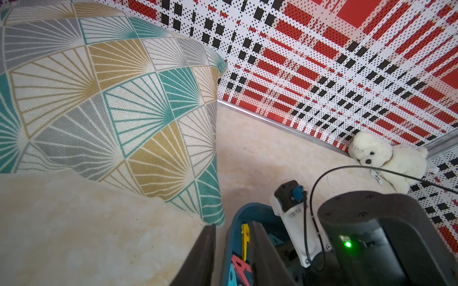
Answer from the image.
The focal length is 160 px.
Q: Say whether the yellow clothespin at column 244, row 254 is less than 20 inches from the pincer tips. Answer yes or no.
A: yes
Q: Give the end-effector-frame move to the pillow at column 108, row 84, all three parts. No need to be exact. Tell me briefly.
A: I'd say 6 inches to the left, 2 inches up and 5 inches forward.
